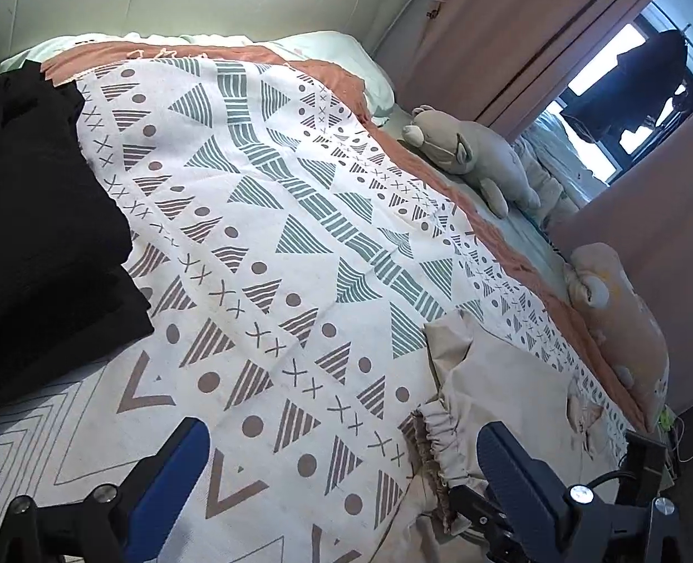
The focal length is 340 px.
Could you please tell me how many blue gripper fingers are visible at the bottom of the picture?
Two blue gripper fingers are visible.
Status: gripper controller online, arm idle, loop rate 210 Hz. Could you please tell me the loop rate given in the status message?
The loop rate given is 210 Hz.
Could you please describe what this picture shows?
The picture shows a bed with a patterned cover, with black and beige cloth items lying on it, soft plush objects along the far side, curtains by a window, and two dark gripper parts with blue pads in the foreground.
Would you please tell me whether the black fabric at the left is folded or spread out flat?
The black fabric at the left is folded into a stack.
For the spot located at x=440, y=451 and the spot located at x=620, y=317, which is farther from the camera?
The spot located at x=620, y=317.
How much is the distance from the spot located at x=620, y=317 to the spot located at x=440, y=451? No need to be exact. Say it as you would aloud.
Ninety-two centimetres.
